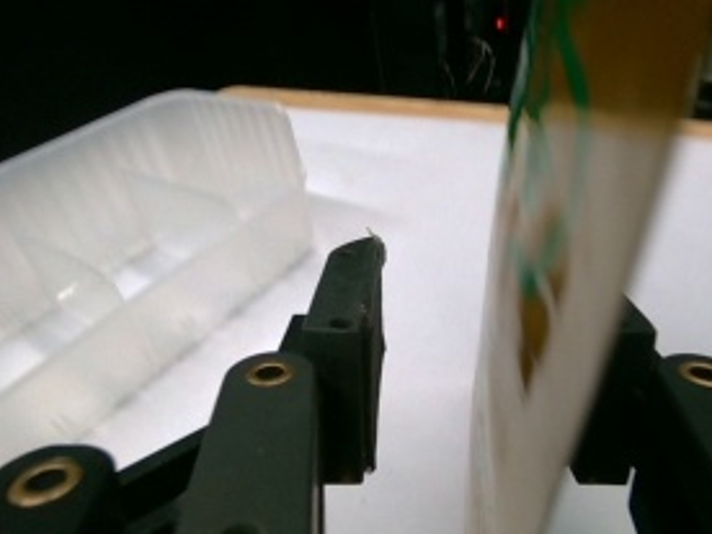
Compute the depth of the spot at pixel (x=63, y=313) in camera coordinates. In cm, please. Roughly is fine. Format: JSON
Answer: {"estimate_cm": 38}
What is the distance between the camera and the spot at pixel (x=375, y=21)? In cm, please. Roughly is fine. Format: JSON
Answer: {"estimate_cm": 156}
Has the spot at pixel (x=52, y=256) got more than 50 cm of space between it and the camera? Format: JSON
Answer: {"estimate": false}
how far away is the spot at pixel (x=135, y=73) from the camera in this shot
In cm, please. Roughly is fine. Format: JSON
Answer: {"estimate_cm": 133}
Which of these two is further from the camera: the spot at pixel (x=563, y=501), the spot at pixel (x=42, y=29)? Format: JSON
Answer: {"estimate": "spot at pixel (x=42, y=29)"}
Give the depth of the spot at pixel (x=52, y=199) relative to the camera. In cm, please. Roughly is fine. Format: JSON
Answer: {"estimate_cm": 37}
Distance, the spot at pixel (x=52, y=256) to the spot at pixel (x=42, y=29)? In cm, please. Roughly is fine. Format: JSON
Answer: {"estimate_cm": 106}
